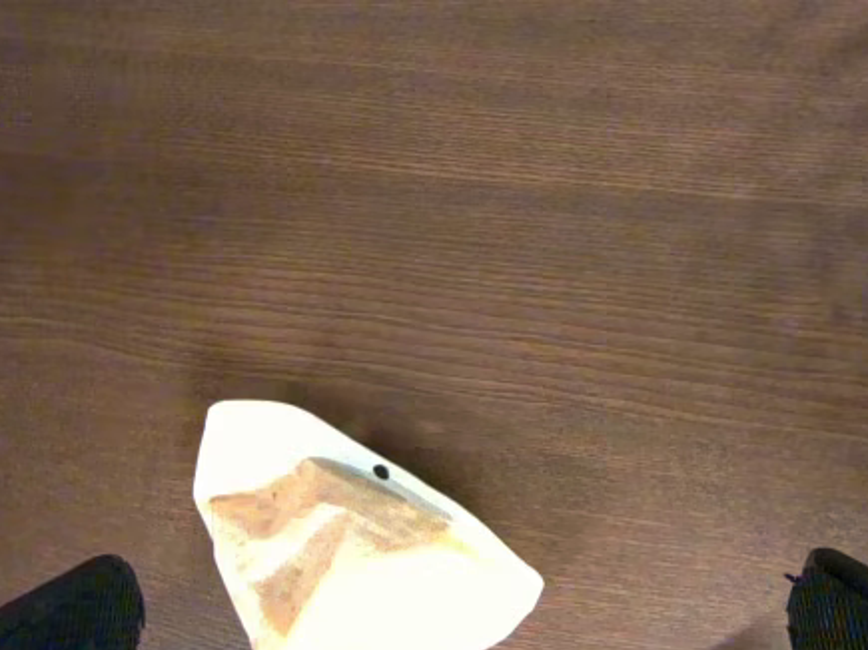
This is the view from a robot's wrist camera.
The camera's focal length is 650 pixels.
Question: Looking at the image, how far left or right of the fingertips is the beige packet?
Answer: left by 3.6 centimetres

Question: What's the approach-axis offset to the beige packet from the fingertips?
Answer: 10.5 centimetres

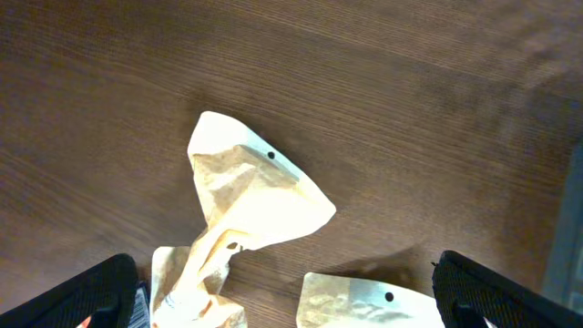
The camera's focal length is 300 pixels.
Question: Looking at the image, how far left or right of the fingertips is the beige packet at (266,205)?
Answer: left by 2.2 centimetres

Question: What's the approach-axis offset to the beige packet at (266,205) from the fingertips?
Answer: 14.1 centimetres

